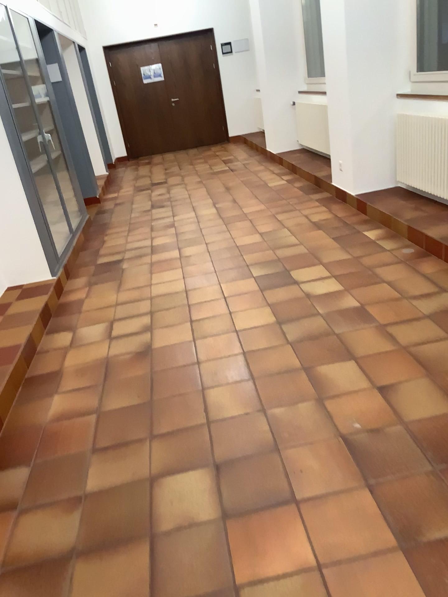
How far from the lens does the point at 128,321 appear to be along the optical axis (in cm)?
318

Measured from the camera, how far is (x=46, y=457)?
2086 mm

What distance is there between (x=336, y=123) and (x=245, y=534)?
4003 millimetres

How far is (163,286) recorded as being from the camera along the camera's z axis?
362cm

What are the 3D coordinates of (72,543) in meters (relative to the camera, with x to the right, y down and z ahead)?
(-0.50, 0.83, 1.65)

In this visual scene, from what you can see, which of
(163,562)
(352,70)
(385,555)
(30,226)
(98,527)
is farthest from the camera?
(352,70)

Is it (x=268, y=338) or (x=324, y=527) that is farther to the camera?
(x=268, y=338)

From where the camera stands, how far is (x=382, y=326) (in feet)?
8.66

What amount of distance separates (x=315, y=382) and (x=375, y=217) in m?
2.41

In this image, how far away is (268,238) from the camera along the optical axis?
426 centimetres

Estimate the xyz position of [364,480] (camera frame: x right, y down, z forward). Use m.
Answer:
(0.48, 0.65, 1.71)

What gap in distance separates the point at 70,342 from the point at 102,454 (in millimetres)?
1152

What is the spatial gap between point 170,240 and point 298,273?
157 cm

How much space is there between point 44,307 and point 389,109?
339 cm

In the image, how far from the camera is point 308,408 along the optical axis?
210 centimetres

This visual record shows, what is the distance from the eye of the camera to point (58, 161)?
186 inches

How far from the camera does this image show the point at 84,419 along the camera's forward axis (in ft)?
7.51

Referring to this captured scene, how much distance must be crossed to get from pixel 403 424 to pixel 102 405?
1348mm

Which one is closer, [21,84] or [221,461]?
[221,461]

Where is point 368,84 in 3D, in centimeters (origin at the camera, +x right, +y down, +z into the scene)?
(129, -184, 439)

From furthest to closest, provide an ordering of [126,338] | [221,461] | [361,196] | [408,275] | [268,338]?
[361,196]
[408,275]
[126,338]
[268,338]
[221,461]

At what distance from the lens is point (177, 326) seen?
301 cm

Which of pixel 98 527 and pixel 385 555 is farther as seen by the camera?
pixel 98 527
